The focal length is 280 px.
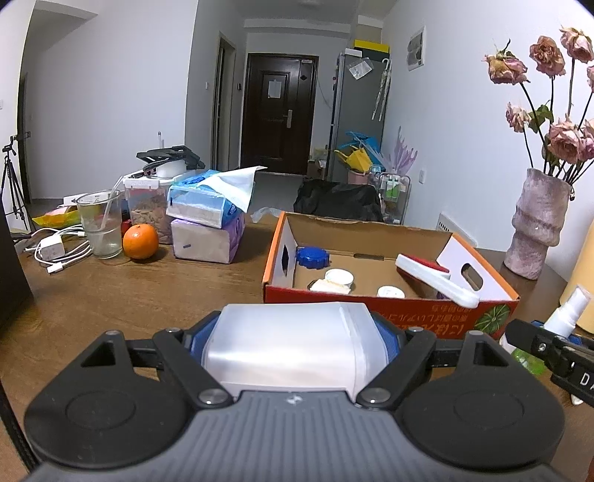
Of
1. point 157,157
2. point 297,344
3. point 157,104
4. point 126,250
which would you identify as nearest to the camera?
point 297,344

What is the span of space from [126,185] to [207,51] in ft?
9.48

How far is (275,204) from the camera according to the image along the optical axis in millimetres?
3085

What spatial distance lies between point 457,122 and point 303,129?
3.41 metres

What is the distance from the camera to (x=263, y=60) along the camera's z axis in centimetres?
377.0

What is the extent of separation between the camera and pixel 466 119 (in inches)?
44.47

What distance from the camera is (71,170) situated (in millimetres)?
2394

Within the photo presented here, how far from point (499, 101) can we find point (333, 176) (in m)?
2.17

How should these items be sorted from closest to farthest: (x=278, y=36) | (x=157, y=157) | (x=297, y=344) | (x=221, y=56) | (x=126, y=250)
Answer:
1. (x=297, y=344)
2. (x=126, y=250)
3. (x=157, y=157)
4. (x=221, y=56)
5. (x=278, y=36)

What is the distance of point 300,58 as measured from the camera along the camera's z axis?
12.268 ft

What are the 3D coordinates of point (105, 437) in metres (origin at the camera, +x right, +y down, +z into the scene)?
(-0.039, 0.039, 0.036)

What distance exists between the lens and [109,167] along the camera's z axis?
7.899 feet

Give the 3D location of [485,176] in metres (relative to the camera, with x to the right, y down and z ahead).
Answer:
(0.847, -0.319, 1.003)

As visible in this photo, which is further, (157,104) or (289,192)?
(289,192)

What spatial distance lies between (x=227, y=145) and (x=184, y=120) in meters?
1.47

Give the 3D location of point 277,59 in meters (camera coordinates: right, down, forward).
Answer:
(-0.306, -3.056, 3.759)

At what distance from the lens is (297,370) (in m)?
0.09

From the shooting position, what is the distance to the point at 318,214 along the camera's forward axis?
152.5 centimetres

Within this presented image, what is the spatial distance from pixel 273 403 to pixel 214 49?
11.523 ft

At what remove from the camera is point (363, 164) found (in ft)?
7.94

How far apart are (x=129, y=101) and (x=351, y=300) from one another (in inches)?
115.94

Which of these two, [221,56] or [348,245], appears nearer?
[348,245]

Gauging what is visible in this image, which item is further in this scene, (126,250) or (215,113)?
(215,113)
